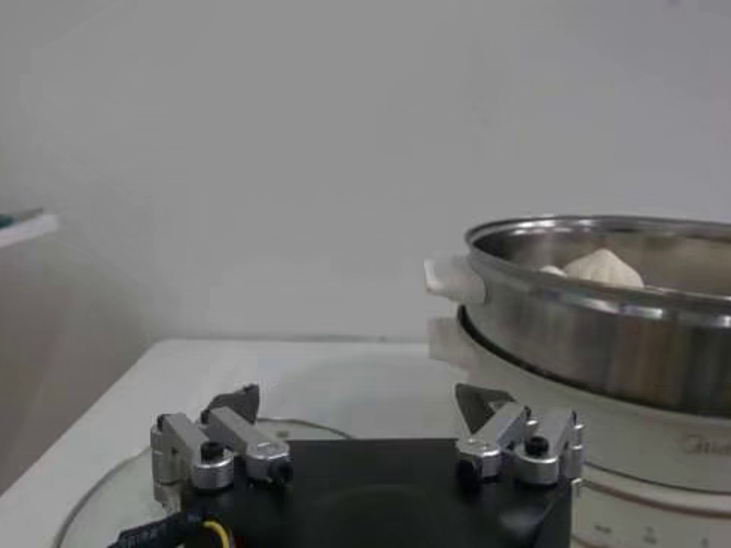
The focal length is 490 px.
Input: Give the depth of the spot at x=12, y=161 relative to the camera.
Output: 0.696 m
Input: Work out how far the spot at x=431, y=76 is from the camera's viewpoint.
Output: 0.664 m
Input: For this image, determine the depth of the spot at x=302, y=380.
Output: 0.639 m
